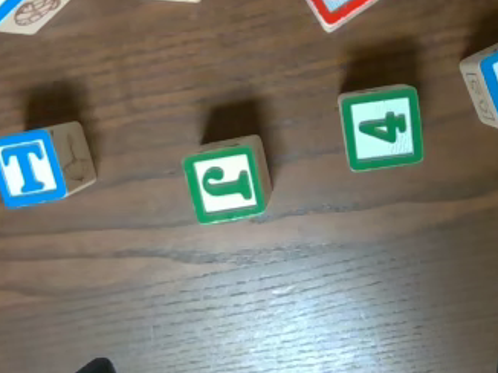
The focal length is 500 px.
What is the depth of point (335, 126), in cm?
22.6
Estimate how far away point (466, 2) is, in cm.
20.8
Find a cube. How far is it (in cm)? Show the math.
Pixel: (42, 162)
Opposite edges: (33, 130), (49, 200)
Span in the image = √((49 - 33)² + (200 - 130)²) = 72 px
Real span ≈ 3.0 cm
Depth = focal length · real span / span in the image = 500 · 3.0 / 72 = 20.8 cm
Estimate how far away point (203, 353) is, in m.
0.263
